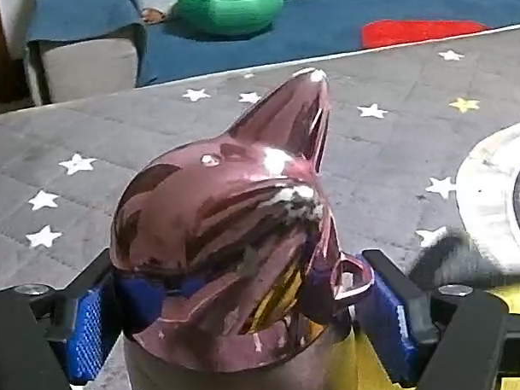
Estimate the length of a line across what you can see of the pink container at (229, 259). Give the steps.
True span: about 4.7 cm
Edge pixels: (115, 283), (339, 248)
Span in pixels = sqrt((339 - 115)^2 + (283 - 248)^2) = 227 px
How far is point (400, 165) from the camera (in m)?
0.462
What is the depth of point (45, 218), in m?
0.421
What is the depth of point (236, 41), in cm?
157.9
